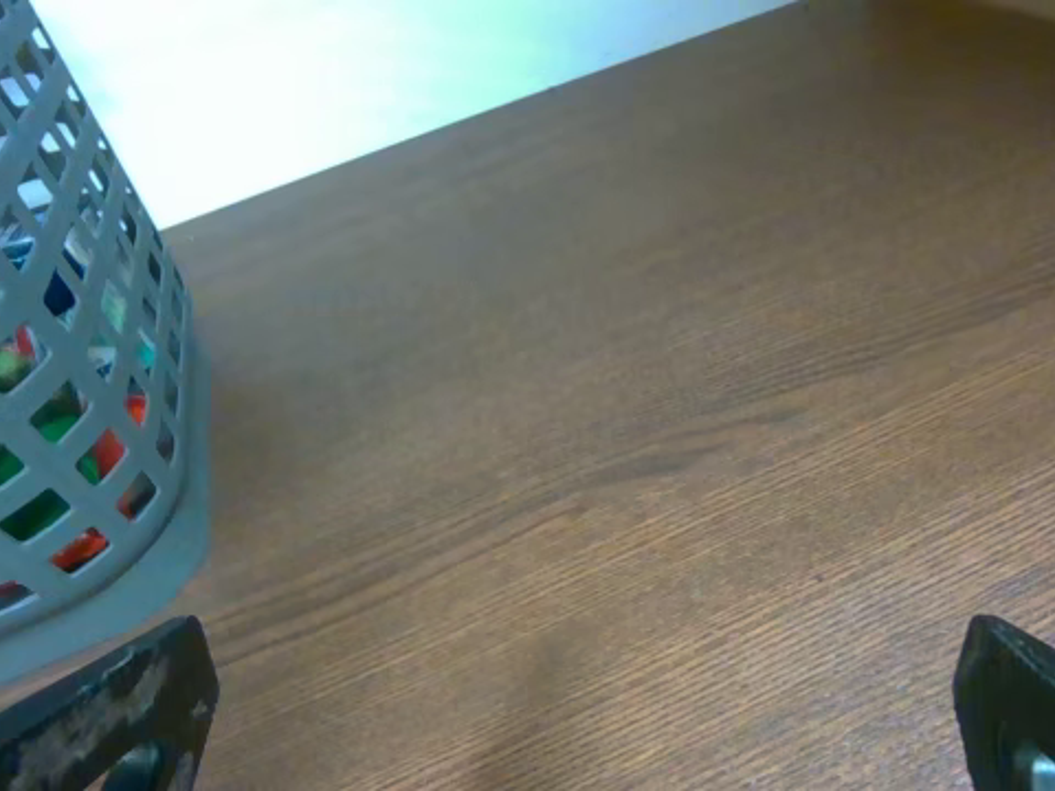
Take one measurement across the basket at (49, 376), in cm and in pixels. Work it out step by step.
Real size ≈ 25.7 cm
Edge pixels: (51, 45), (51, 658)
Size in pixels = 658 - 45 = 613 px
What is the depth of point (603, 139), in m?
0.517
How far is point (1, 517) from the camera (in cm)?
22.4
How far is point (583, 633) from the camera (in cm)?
24.7
